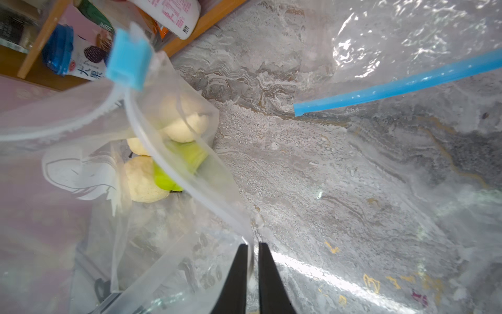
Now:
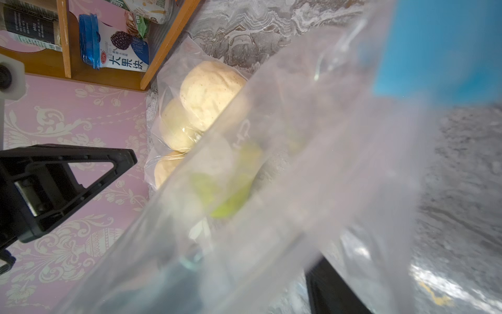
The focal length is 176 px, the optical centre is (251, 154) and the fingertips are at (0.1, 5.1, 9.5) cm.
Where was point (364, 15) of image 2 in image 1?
[296, 88]
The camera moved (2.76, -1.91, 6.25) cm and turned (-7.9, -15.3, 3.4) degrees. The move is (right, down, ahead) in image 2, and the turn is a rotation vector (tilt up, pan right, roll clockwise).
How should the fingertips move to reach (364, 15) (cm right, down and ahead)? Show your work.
In image 1: (296, 88)
Lens distortion: small
Without the rotation = (296, 88) rotated by (7.9, 15.3, -3.4) degrees = (351, 44)
Shift in y = 44 − 15 = 29 px
Pixels from centre = 44 − 154 = -110 px
Depth = (focal length × move down − pixels from centre × move ahead) / shift = (176 × (-1.91) − (-110) × 6.25) / 29 = (-336.16 − (-687.5)) / 29 = 351.34 / 29 = 12.1 cm
Right of the camera ≈ 7.8 cm
Down from the camera ≈ -8.9 cm
From the fingertips = (right, down, depth) − fingertips = (7.8, -8.9, 12.1) − (0.1, 5.1, 9.5) = (7.7, -14.0, 2.6) cm
Is that point where the fingertips would close? no
